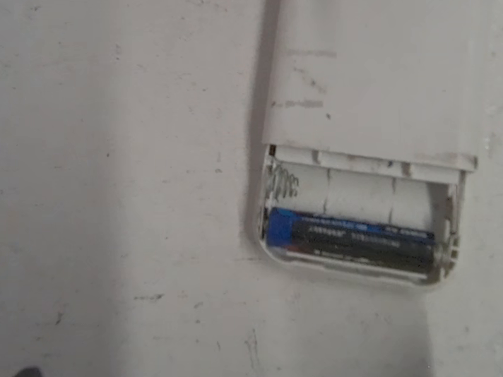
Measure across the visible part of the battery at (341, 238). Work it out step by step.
Real span ≈ 4.3 cm
Opposite edges: (266, 226), (434, 254)
Apparent span = √((434 − 266)² + (254 − 226)²) = 170 px
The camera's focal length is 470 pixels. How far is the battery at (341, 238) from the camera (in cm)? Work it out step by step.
Distance = focal length × real span ÷ apparent span = 470 × 4.3 ÷ 170 = 11.9 cm
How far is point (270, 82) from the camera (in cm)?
12.8
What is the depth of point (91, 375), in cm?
13.9
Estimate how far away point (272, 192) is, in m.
0.129
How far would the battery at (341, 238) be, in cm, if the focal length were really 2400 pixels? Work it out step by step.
Distance = focal length × real span ÷ apparent span = 2400 × 4.3 ÷ 170 = 60.7 cm
